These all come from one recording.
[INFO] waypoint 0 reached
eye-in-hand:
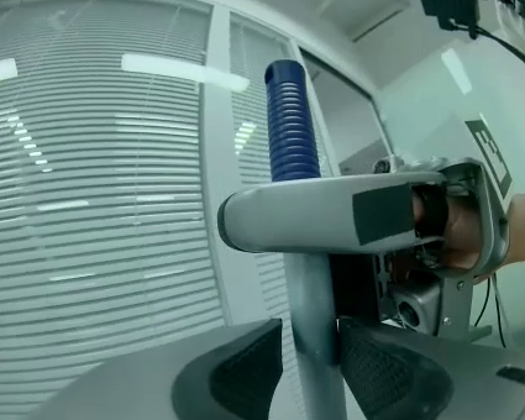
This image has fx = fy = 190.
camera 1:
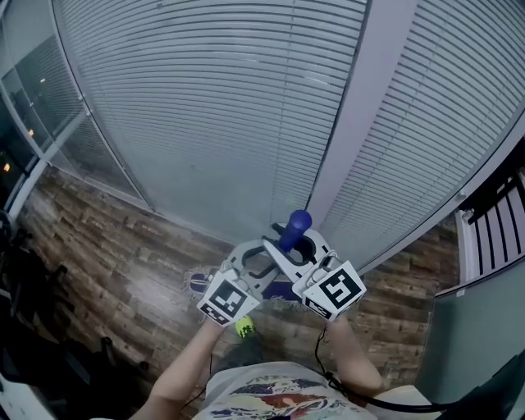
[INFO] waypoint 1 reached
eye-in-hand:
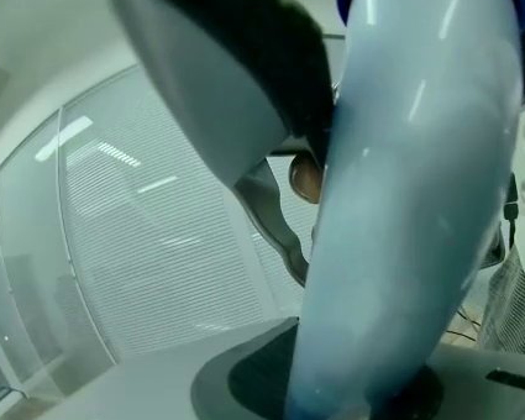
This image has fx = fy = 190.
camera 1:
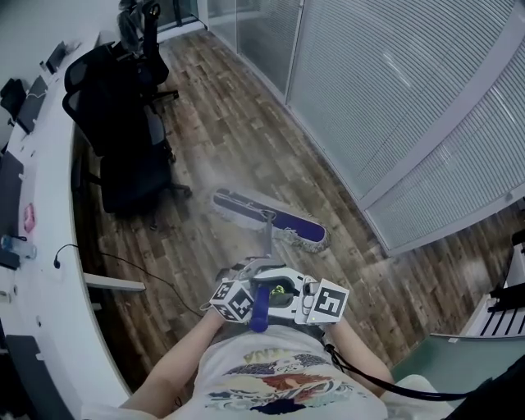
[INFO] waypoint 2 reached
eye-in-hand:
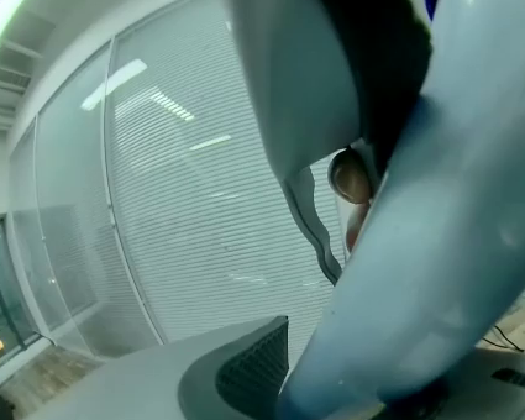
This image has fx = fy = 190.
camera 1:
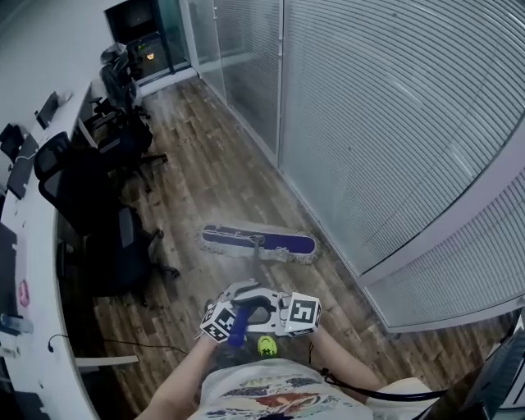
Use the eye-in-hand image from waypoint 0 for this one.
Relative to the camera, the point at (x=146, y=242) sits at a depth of 395 millimeters.
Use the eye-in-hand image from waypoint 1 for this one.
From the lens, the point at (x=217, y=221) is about 1120 millimeters away.
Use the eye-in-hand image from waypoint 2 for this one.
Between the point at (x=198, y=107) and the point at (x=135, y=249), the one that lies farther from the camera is the point at (x=135, y=249).
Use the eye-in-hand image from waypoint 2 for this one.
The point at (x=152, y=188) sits 970 millimeters from the camera.
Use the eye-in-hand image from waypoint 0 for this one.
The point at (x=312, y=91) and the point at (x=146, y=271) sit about 1030 millimeters from each other.
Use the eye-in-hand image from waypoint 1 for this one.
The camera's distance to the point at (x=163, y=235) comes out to 1114 millimeters.
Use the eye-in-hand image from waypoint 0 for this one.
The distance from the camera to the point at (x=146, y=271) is 376 millimeters.
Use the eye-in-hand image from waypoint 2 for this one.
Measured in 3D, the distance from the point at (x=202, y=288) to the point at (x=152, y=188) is 584 millimeters.
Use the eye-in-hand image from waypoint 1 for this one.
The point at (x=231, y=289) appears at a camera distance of 1086 millimeters.
